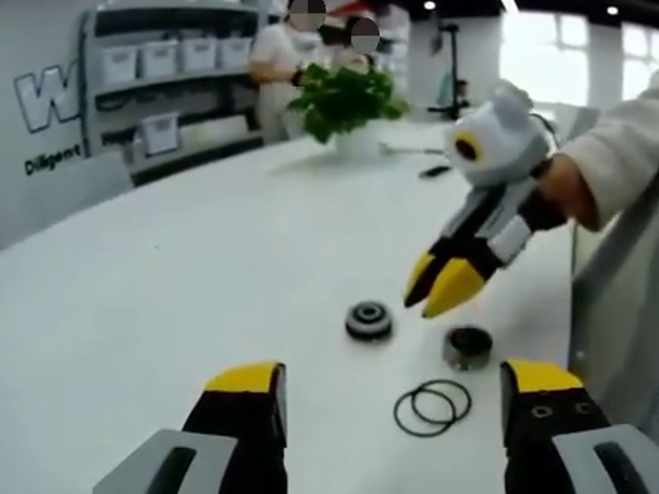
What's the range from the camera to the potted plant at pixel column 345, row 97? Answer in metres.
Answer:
about 0.800 meters
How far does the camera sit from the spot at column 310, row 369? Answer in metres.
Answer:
about 0.256 meters
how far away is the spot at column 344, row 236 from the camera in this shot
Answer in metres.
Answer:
about 0.479 meters
